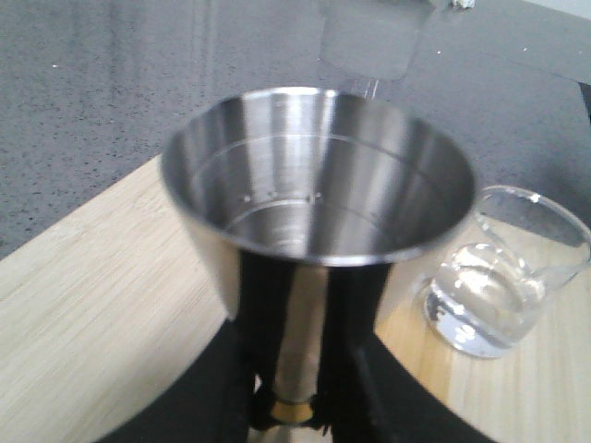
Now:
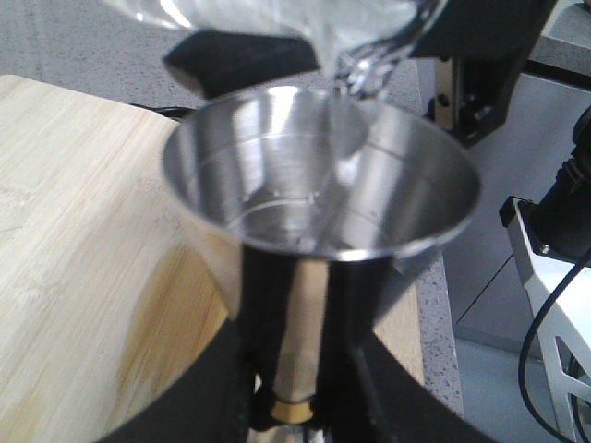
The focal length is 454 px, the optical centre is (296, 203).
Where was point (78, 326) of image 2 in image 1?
hidden
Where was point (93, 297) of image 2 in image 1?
hidden
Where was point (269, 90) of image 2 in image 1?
moved
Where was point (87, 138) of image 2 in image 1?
hidden
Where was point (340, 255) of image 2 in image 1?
moved
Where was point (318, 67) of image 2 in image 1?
moved
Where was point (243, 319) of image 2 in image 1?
on the gripper
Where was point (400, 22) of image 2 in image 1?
out of view
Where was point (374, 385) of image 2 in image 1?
on the gripper
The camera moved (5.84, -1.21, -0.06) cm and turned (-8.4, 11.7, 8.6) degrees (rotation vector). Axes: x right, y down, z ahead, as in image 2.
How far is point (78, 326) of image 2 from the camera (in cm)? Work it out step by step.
Same point in image 1: hidden, so can't triangulate
Depth ~ 18.7 cm
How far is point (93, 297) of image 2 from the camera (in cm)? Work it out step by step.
Same point in image 1: hidden, so can't triangulate
Depth ~ 19.7 cm
